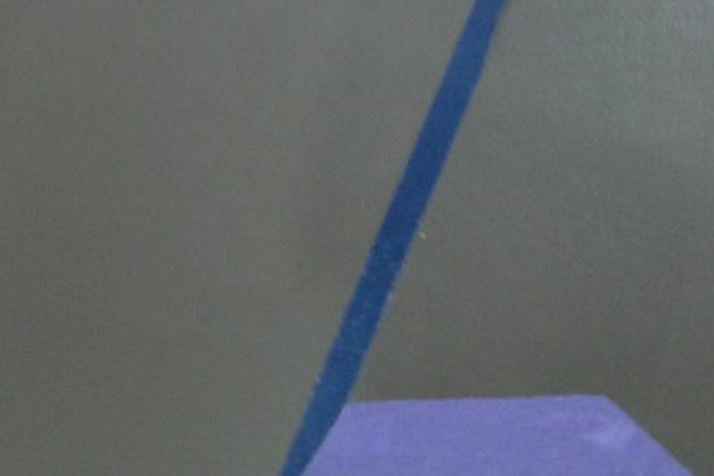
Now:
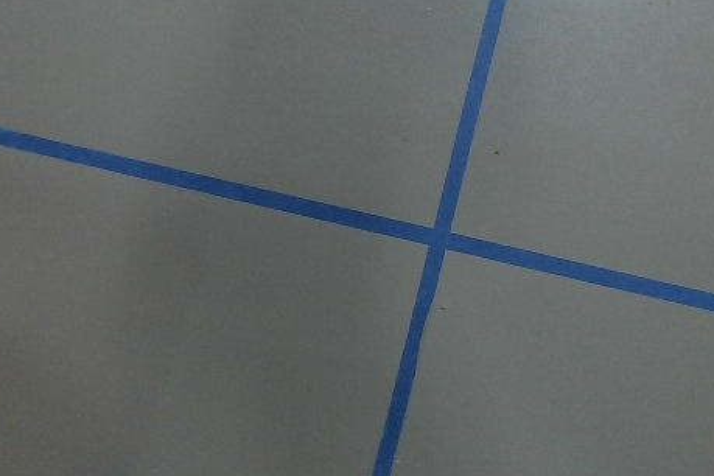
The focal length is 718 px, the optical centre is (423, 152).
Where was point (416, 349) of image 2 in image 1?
[484, 31]
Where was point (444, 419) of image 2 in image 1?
[517, 167]
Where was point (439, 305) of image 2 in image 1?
out of view
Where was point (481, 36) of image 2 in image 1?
out of view
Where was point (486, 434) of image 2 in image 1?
[595, 210]
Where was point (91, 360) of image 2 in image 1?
out of view
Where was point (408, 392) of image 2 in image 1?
[456, 107]
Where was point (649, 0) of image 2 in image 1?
out of view
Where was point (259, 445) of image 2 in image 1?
[158, 156]
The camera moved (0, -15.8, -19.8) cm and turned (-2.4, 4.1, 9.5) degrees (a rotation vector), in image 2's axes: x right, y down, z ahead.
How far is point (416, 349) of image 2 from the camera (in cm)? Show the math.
In image 1: (484, 31)
Lens distortion: small
Without the rotation = (484, 31) rotated by (2.4, -4.1, -9.5) degrees = (410, -4)
Disparity in y = -4 - 349 = -353 px
Pixels from centre = -4 - 152 = -156 px
Depth = (focal length × move down - pixels from centre × move ahead) / disparity = (718 × (-15.8) - (-156) × (-19.8)) / (-353) = (-11344.4 - 3088.8) / (-353) = -14433.2 / (-353) = 40.9 cm
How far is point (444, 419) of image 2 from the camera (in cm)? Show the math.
In image 1: (517, 167)
Lens distortion: small
Without the rotation = (517, 167) rotated by (2.4, -4.1, -9.5) degrees = (464, 126)
Disparity in y = 126 - 419 = -293 px
Pixels from centre = 126 - 152 = -26 px
Depth = (focal length × move down - pixels from centre × move ahead) / disparity = (718 × (-15.8) - (-26) × (-19.8)) / (-293) = (-11344.4 - 514.8) / (-293) = -11859.2 / (-293) = 40.5 cm
